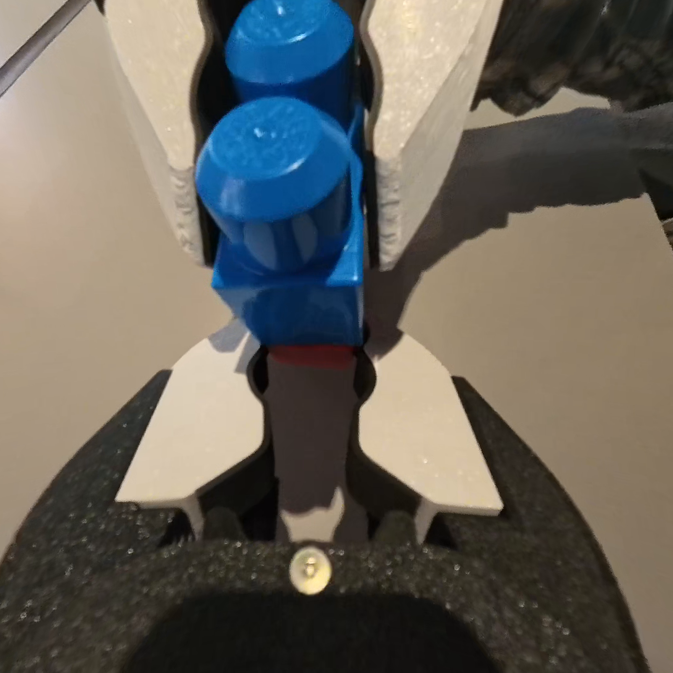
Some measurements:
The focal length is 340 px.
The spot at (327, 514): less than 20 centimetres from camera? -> yes
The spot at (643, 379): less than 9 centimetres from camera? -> no
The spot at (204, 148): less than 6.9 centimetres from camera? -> yes
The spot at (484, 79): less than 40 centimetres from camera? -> yes
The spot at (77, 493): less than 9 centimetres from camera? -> yes
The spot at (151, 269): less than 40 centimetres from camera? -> yes
